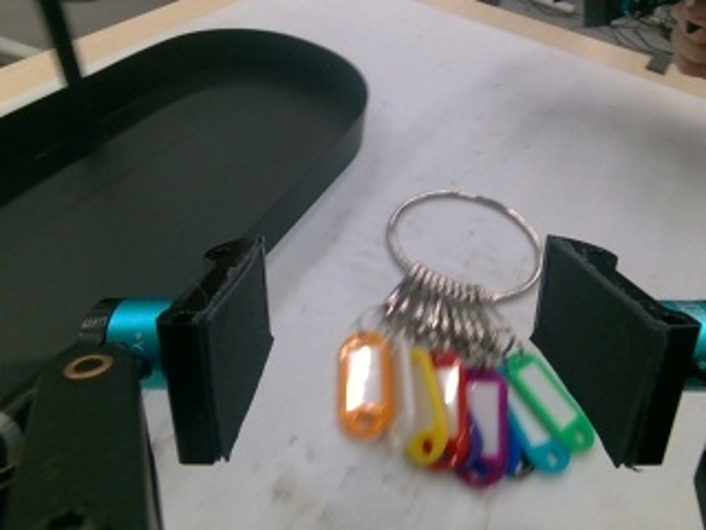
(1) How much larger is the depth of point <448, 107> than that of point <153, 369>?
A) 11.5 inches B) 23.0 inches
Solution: A
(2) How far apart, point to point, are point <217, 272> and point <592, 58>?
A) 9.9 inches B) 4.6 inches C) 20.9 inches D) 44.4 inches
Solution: C
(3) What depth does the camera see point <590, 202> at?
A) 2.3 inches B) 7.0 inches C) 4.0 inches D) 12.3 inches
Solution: D
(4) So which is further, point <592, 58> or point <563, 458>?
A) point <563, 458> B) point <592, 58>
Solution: B
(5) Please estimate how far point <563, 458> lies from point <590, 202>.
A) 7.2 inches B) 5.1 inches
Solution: A
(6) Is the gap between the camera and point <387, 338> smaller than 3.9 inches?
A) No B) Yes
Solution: A
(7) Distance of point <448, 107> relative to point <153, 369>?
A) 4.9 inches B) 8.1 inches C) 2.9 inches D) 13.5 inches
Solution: D
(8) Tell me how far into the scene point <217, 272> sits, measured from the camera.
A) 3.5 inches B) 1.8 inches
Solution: A
